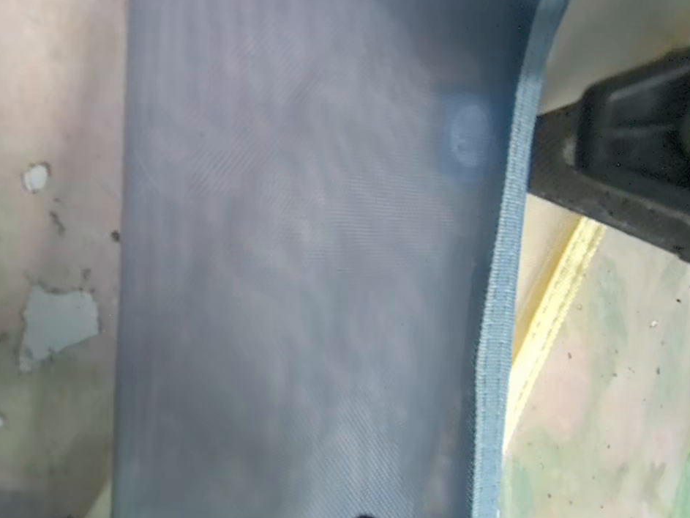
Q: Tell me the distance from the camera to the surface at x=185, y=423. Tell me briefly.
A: 10.0 cm or so.
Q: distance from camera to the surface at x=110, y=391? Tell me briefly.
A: The surface at x=110, y=391 sits about 8.9 cm away.
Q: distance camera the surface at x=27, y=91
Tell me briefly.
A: The camera is 7.3 cm from the surface at x=27, y=91.
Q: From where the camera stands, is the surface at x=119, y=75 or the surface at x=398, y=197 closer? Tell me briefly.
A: the surface at x=119, y=75
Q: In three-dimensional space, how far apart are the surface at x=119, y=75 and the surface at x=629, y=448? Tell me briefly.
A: roughly 25.4 cm
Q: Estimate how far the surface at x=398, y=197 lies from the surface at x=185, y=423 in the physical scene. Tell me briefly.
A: Just about 6.9 cm.
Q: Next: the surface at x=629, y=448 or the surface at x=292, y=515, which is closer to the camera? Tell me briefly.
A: The surface at x=292, y=515 sits closer.
